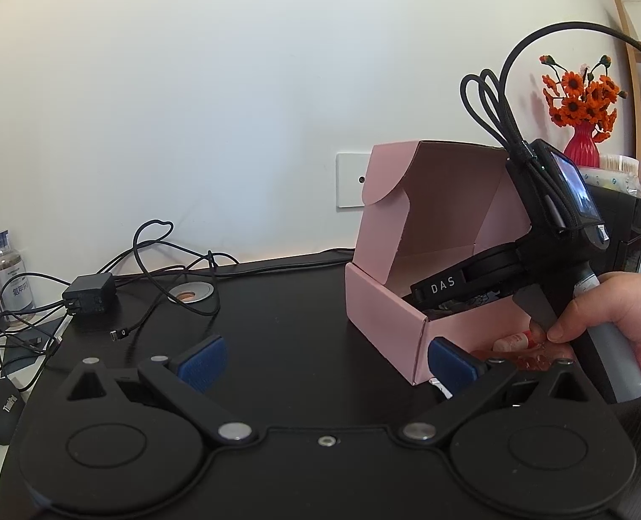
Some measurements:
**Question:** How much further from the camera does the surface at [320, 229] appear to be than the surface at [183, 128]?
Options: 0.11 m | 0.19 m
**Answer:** 0.11 m

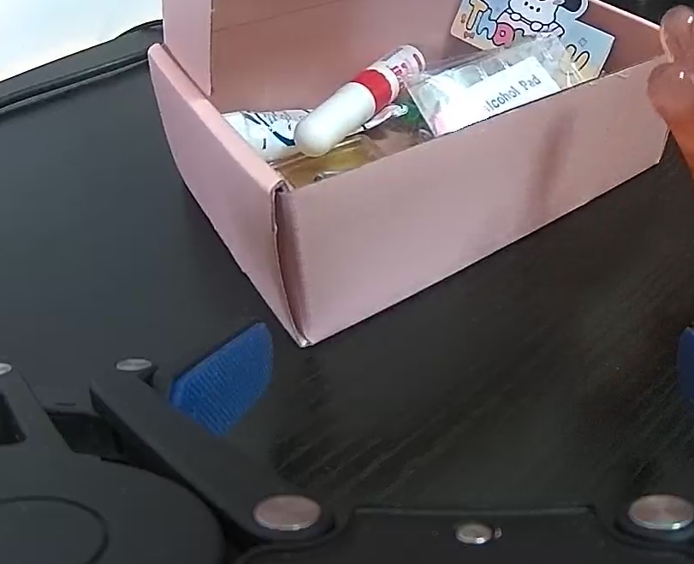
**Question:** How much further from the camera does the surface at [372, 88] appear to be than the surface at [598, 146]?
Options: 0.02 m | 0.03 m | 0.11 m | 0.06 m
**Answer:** 0.03 m

